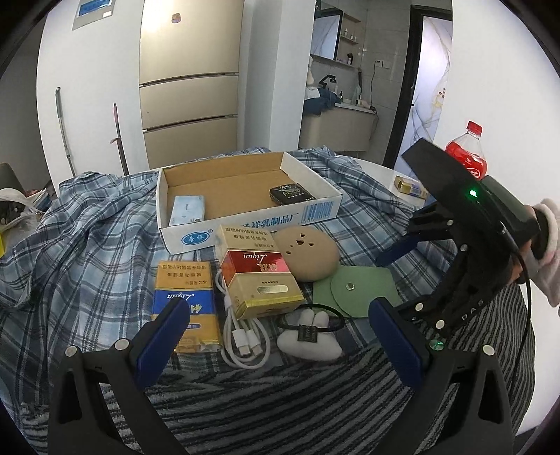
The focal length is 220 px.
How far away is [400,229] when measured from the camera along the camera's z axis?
0.290 meters

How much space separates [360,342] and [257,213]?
171 millimetres

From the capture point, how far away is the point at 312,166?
42.1 cm

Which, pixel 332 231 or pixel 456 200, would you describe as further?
pixel 332 231

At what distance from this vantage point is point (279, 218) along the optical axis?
260mm

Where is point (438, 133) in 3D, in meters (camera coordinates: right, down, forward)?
(0.462, -0.299, 0.446)

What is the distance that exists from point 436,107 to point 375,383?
6.762 ft

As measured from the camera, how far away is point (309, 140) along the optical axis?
4.931 feet

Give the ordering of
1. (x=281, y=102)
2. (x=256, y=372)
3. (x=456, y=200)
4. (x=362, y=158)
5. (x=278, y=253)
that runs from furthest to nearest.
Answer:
(x=362, y=158) → (x=281, y=102) → (x=278, y=253) → (x=256, y=372) → (x=456, y=200)

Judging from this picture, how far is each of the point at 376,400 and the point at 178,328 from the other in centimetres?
13.8

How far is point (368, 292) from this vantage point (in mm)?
211

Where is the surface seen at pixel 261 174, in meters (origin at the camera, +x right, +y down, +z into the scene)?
(-0.036, -0.119, 0.402)

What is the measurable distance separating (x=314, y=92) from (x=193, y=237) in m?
1.454

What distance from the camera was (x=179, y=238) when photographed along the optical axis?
0.212m

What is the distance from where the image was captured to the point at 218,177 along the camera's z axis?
1.229 ft

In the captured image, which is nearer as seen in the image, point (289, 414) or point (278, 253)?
point (289, 414)

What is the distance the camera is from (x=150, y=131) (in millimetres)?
849
